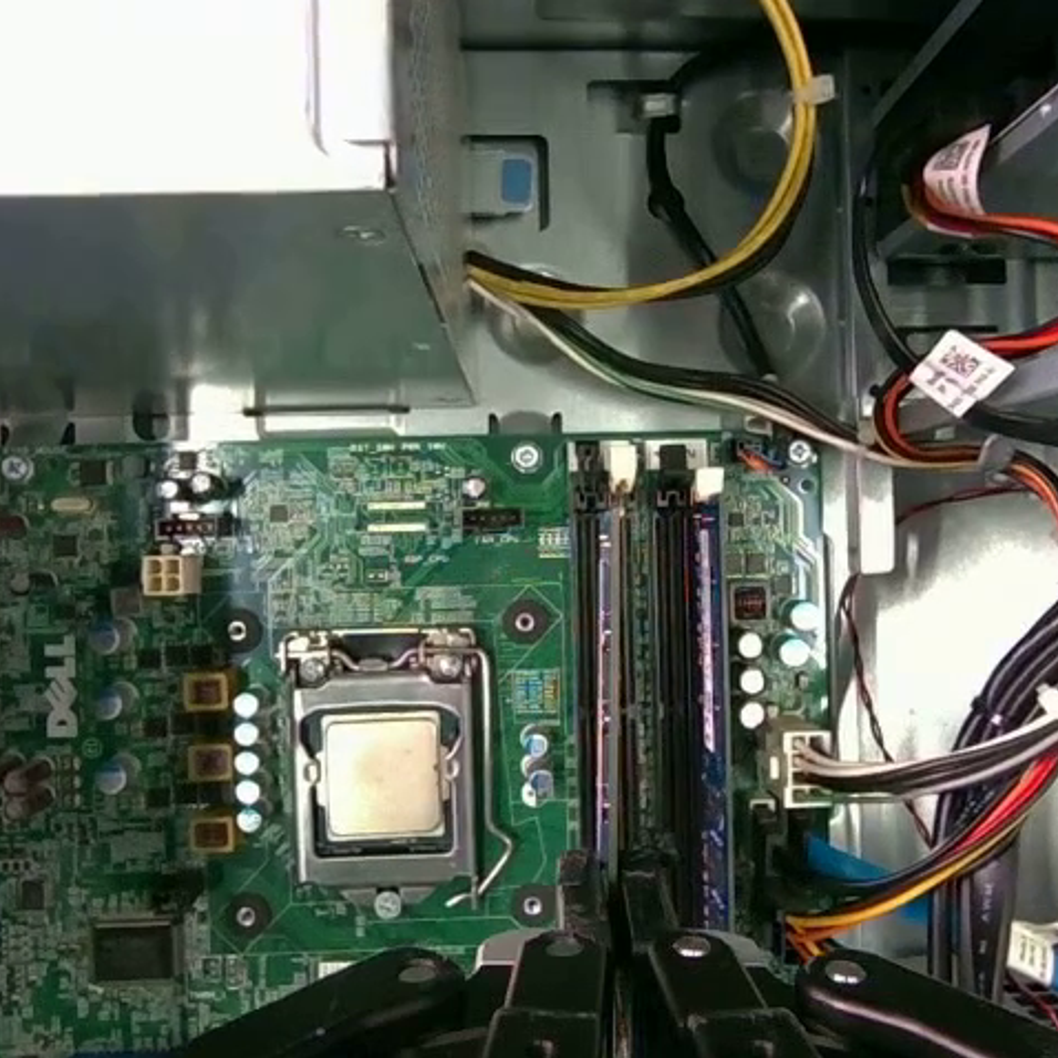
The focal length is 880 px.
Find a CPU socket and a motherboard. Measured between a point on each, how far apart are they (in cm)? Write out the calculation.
CPU socket: pixel (386, 698), depth ~ 22.5 cm
Motherboard: pixel (286, 709), depth ~ 22.7 cm
Offset in the image plane ~ 2.7 cm
Depth offset = 22.7 - 22.5 = 0.2 cm
Straight-line distance = sqrt(offset in the image plane**2 + depth offset**2) = sqrt(2.7**2 + 0.2**2) = 2.7 cm
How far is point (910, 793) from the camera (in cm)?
19.2
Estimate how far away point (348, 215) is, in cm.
9.7
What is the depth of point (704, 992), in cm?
9.3
